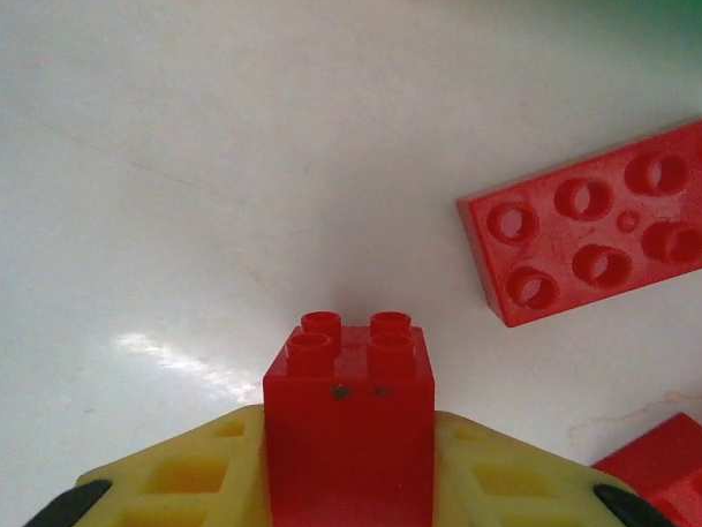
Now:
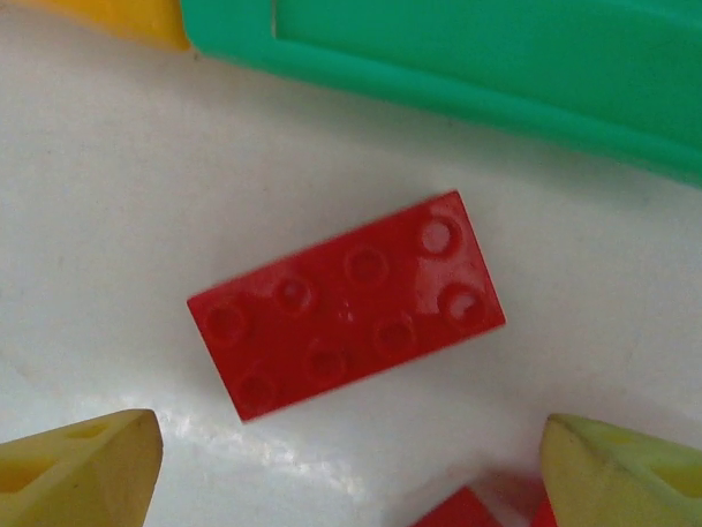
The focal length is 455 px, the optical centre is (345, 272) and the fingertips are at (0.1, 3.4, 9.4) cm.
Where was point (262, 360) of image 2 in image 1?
[539, 262]
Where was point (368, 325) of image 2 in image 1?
[661, 231]
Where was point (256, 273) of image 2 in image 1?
[547, 174]
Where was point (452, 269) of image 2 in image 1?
out of view
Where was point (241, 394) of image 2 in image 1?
[511, 296]
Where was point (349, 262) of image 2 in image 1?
[653, 166]
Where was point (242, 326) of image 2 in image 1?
[523, 227]
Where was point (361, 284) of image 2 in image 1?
[661, 189]
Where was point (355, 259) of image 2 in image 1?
[658, 163]
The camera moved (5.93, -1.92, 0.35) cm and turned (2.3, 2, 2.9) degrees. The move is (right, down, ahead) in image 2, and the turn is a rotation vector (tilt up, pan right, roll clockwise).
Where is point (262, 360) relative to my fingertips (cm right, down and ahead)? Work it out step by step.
Match in image 1: (539, 262)
Lens distortion: small
With the camera's turn undone = (539, 262) rotated by (-2.3, -2, -2.9) degrees = (520, 271)
Disparity in x = 520 - 262 = 258 px
Pixels from centre = 520 - 345 = 175 px
Depth = (focal length * move right - pixels from centre * move ahead) / disparity = (455 * 5.93 - 175 * 0.35) / 258 = (2698.15 - 61.25) / 258 = 2636.9 / 258 = 10.2 cm
Right of the camera = (x - centre x) * depth / focal length = (262 - 345) * 10.2 / 455 = -1.9 cm
Down from the camera = (y - centre y) * depth / focal length = (360 - 272) * 10.2 / 455 = 2.0 cm
From the fingertips = (right, down, depth) - fingertips = (-1.9, 2.0, 10.2) - (0.1, 3.4, 9.4) = (-2.0, -1.4, 0.8) cm
If I closed now, would that point be between the fingertips? maybe
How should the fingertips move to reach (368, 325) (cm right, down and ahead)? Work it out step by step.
Match in image 1: (661, 231)
Lens distortion: small
With the camera's turn undone = (661, 231) rotated by (-2.3, -2, -2.9) degrees = (635, 235)
Disparity in x = 635 - 368 = 267 px
Pixels from centre = 635 - 345 = 290 px
Depth = (focal length * move right - pixels from centre * move ahead) / disparity = (455 * 5.93 - 290 * 0.35) / 267 = (2698.15 - 101.5) / 267 = 2596.65 / 267 = 9.7 cm
Right of the camera = (x - centre x) * depth / focal length = (368 - 345) * 9.7 / 455 = 0.5 cm
Down from the camera = (y - centre y) * depth / focal length = (325 - 272) * 9.7 / 455 = 1.1 cm
From the fingertips = (right, down, depth) - fingertips = (0.5, 1.1, 9.7) - (0.1, 3.4, 9.4) = (0.4, -2.3, 0.3) cm
If I closed now, would that point be between the fingertips? no
